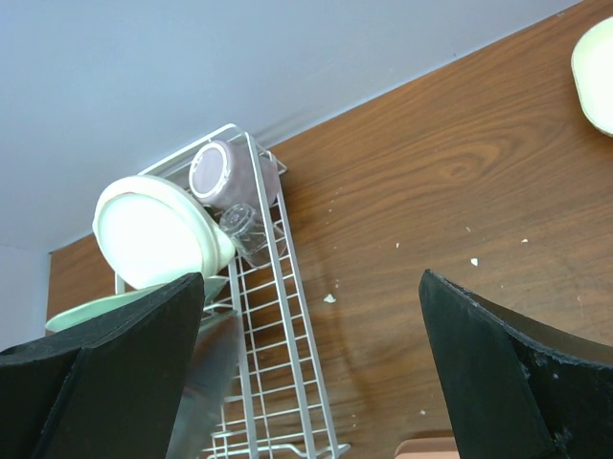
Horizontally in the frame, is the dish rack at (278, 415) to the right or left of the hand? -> left
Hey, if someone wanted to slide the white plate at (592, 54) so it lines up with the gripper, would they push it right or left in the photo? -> left
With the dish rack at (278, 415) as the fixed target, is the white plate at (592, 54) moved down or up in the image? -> down
